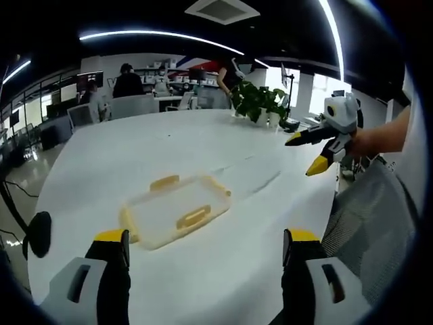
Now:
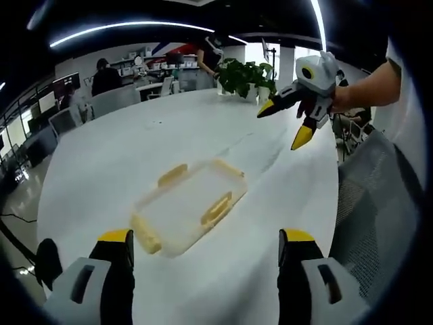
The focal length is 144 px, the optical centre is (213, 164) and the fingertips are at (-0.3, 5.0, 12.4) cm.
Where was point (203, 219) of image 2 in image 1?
[178, 223]
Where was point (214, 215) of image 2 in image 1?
[189, 223]
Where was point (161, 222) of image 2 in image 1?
[145, 220]
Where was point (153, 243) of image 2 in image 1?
[132, 235]
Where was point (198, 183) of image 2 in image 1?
[186, 194]
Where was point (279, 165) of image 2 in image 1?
[270, 190]
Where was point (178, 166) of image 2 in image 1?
[171, 176]
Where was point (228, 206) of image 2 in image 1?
[206, 218]
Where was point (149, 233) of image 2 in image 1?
[132, 227]
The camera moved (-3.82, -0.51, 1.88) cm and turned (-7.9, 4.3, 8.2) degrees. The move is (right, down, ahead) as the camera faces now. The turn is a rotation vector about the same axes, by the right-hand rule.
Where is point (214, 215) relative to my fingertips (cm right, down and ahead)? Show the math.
Match in image 1: (189, 223)
Lens distortion: small
Corrected for the turn = (189, 223) rotated by (7.9, -4.3, -8.2) degrees = (186, 205)
Disparity in x = 186 - 214 = -28 px
Pixels from centre = 186 - 213 = -27 px
Depth = (focal length × move right - pixels from centre × move ahead) / disparity = (144 × (-3.82) - (-27) × 1.88) / (-28) = (-550.08 - (-50.76)) / (-28) = -499.32 / (-28) = 17.8 cm
Right of the camera ≈ 0.1 cm
Down from the camera ≈ 6.7 cm
From the fingertips = (right, down, depth) - fingertips = (0.1, 6.7, 17.8) - (-0.3, 5.0, 12.4) = (0.4, 1.7, 5.4) cm
Between the fingers? no
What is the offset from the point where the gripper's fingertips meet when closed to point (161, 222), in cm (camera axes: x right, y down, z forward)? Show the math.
Match in image 1: (145, 220)
Lens distortion: too large to triangulate
Depth ≈ 18.5 cm
Right of the camera ≈ -7.3 cm
Down from the camera ≈ 8.4 cm
From the fingertips = (right, down, depth) - fingertips = (-7.3, 8.4, 18.5) - (-0.3, 5.0, 12.4) = (-7.0, 3.4, 6.1) cm
Between the fingers? no
